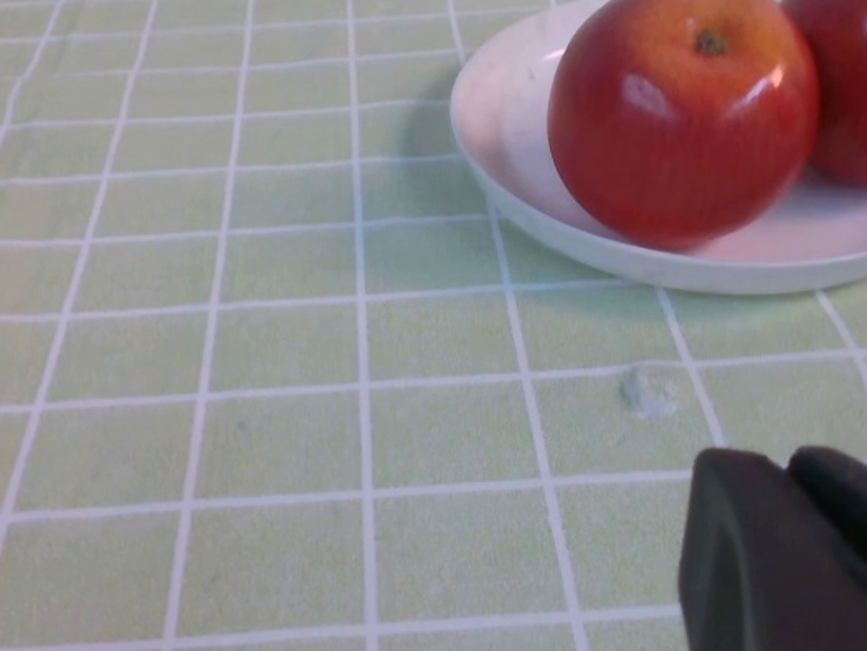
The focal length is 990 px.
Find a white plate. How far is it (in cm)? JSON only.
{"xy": [831, 233], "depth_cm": 33.2}
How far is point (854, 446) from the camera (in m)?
0.27
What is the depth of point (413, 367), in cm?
30.1
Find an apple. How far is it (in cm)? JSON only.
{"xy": [684, 101], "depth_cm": 27.9}
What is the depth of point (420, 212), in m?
0.36
